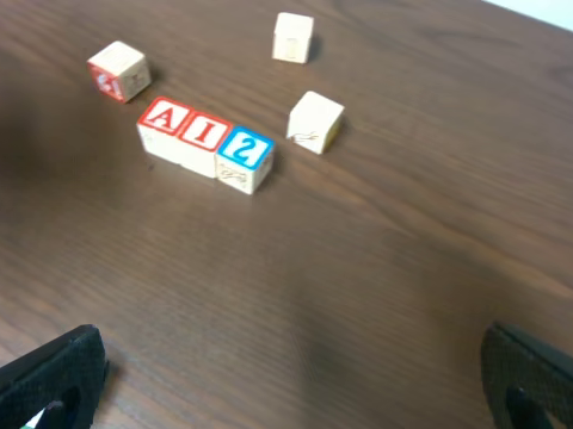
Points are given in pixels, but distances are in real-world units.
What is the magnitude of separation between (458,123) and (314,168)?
144 millimetres

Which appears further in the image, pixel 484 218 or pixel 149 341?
pixel 484 218

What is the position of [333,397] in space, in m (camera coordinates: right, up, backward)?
(0.026, -0.103, -0.216)

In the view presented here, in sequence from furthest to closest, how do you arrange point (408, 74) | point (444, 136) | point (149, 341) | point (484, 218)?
1. point (408, 74)
2. point (444, 136)
3. point (484, 218)
4. point (149, 341)

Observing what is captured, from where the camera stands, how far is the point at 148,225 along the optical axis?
0.257 metres

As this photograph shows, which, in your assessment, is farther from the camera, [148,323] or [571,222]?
[571,222]

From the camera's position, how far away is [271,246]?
0.852 ft

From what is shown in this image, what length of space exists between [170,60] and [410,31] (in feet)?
0.804

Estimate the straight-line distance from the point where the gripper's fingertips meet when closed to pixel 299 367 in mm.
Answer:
139

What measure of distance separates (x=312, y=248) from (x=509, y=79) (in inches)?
11.07

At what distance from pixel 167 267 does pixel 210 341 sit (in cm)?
5.4

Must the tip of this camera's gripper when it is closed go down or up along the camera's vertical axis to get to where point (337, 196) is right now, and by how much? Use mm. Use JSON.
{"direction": "up", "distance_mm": 48}

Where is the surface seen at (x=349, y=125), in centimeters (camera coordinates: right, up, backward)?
(5.2, 7.4, -32.2)

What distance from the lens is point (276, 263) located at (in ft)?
0.832

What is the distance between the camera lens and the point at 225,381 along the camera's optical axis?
215 millimetres

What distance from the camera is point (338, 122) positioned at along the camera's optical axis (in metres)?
0.298

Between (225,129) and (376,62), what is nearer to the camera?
(225,129)

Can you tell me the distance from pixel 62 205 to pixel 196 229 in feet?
0.299

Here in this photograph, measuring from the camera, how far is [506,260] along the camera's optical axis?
10.76 inches

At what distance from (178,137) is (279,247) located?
10.0 centimetres

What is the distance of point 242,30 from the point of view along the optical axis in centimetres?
37.1

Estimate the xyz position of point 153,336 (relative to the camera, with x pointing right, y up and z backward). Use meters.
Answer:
(-0.077, -0.070, -0.223)

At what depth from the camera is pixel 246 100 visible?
32.5 cm

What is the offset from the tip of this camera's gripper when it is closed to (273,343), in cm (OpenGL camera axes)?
(-0.7, -4.2, -13.3)

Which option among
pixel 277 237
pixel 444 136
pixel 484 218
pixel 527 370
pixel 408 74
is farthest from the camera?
pixel 408 74

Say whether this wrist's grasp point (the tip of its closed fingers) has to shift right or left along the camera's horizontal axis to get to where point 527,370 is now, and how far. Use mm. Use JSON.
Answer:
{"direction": "right", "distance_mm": 49}

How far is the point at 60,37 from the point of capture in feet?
1.111
